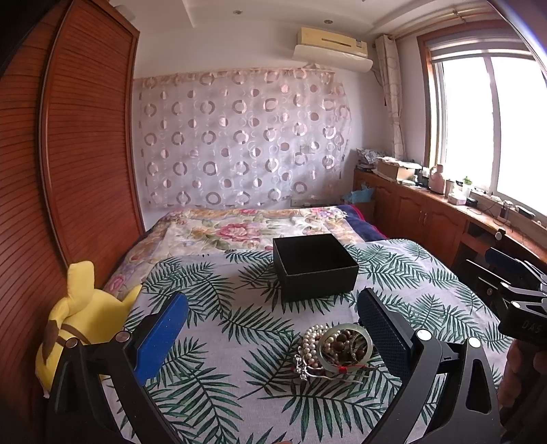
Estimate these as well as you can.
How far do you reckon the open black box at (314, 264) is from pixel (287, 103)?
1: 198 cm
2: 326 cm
1
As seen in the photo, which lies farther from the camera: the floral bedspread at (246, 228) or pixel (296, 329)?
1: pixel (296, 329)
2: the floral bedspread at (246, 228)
2
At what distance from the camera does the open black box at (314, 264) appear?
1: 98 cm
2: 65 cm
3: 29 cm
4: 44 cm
4
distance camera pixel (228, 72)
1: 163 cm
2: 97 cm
1
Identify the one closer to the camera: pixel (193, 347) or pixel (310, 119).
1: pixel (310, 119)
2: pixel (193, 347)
2
